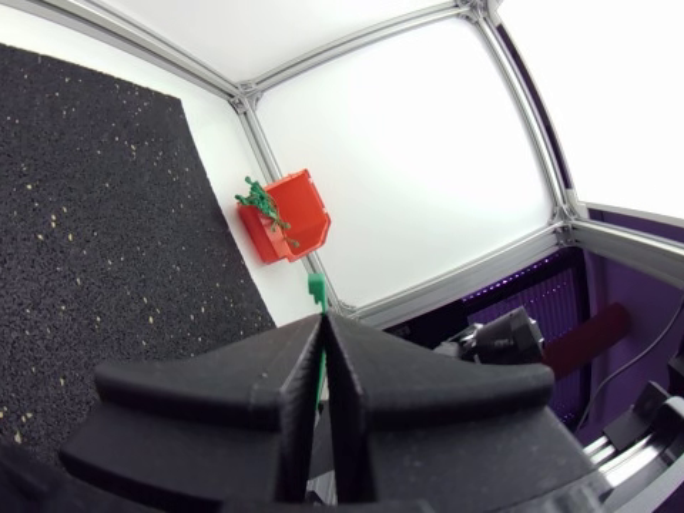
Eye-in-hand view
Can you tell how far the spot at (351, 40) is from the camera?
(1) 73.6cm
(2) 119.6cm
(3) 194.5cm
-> (1) 73.6cm
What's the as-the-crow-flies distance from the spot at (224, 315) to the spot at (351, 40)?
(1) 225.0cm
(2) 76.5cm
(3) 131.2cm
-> (2) 76.5cm
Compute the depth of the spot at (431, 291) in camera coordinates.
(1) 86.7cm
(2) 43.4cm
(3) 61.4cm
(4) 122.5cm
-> (1) 86.7cm
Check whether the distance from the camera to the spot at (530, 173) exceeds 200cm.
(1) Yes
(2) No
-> (2) No
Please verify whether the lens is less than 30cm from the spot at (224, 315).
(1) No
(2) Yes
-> (1) No
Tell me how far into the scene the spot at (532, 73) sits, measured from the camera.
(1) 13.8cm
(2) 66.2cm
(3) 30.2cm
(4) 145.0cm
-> (2) 66.2cm
